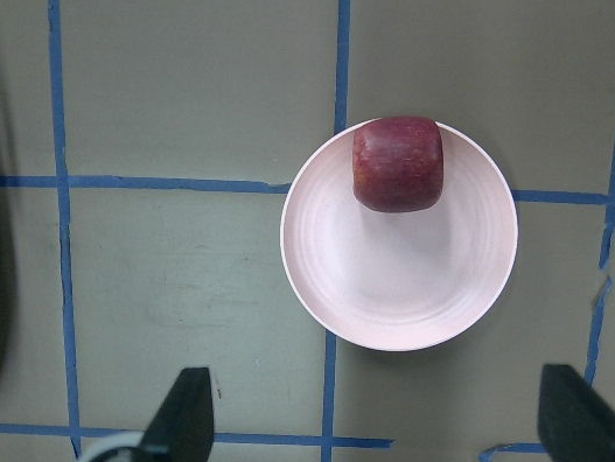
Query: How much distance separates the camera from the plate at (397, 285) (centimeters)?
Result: 47.5 centimeters
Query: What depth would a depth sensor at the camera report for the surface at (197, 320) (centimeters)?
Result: 49.9 centimeters
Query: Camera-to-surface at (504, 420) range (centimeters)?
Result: 49.8 centimeters
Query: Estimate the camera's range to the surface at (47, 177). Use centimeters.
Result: 48.6 centimeters
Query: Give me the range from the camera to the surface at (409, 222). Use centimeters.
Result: 46.8 centimeters
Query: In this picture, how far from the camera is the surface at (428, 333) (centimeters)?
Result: 46.2 centimeters
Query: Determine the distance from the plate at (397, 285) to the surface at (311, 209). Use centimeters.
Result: 10.1 centimeters
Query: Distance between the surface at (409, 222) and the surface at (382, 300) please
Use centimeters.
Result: 7.3 centimeters
